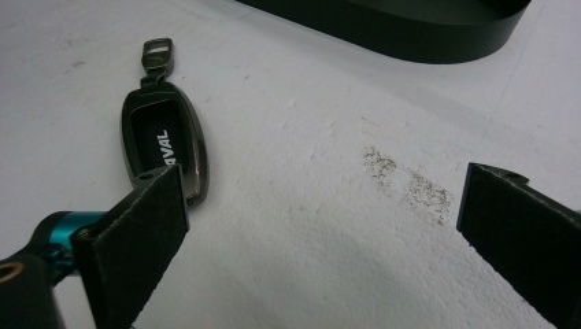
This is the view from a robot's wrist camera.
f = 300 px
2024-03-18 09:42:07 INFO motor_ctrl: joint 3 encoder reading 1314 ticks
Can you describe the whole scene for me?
A pale, slightly scuffed surface is seen from close up, with two dark gripper fingers reaching in from the left and right. A dark key fob with a metallic rim and white lettering lies on the left, and part of a dark, rounded-edged container shows at the top. There are some brownish speckled marks on the surface towards the right.
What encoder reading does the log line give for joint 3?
1314 ticks
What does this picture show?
It shows a gripper's two dark fingers over a whitish surface, with a small dark item with a clip lying nearby and the edge of a dark container behind.
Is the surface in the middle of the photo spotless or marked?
It is marked, with brownish specks and scuffs.
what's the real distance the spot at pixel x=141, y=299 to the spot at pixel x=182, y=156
about 92mm
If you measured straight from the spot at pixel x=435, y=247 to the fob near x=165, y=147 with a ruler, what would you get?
about 142mm
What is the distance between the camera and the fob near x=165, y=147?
about 159mm
